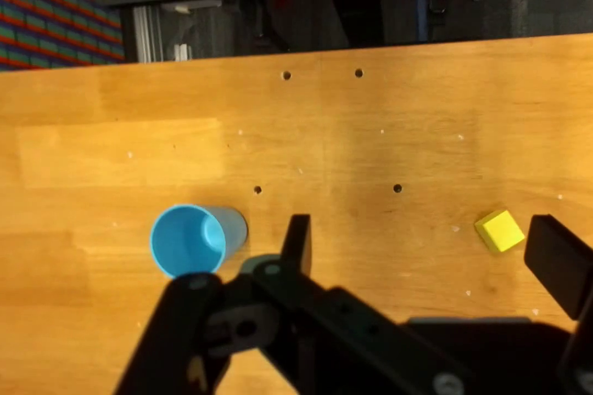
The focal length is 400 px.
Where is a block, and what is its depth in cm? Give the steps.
Pixel: (501, 230)
Edge pixels: (488, 214), (510, 248)
Size in pixels = √((510 − 488)² + (248 − 214)²) = 40 px
True size ≈ 4.2 cm
Distance from the camera = focal length × true size / size in pixels = 400 × 4.2 / 40 = 42.0 cm
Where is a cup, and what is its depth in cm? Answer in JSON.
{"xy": [197, 238], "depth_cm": 48.9}
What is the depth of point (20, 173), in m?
0.540
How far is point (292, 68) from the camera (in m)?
0.477
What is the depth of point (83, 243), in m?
0.533
